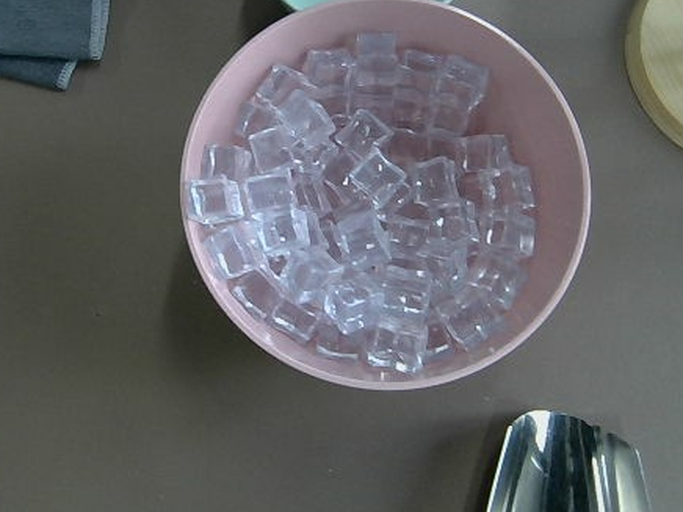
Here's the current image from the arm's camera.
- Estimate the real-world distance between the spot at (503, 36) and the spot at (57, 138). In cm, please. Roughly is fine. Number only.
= 28
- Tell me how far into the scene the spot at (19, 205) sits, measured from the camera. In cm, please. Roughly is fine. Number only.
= 45
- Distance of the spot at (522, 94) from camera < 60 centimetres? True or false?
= true
